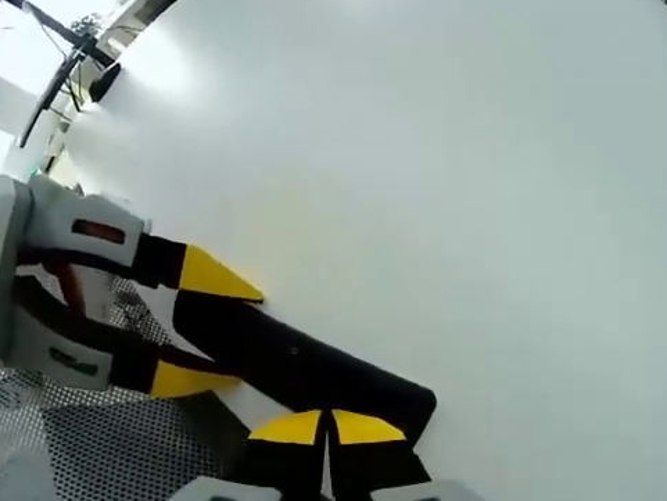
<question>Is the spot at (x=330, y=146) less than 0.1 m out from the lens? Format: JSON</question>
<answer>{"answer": false}</answer>
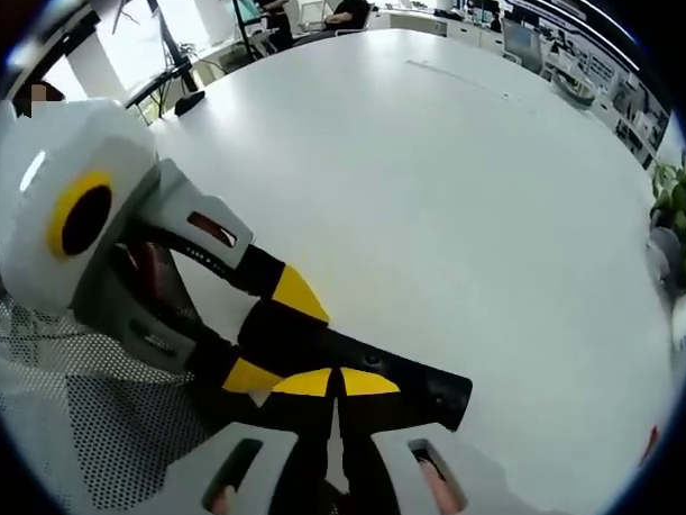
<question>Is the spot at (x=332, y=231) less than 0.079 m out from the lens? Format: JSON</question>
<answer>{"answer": false}</answer>
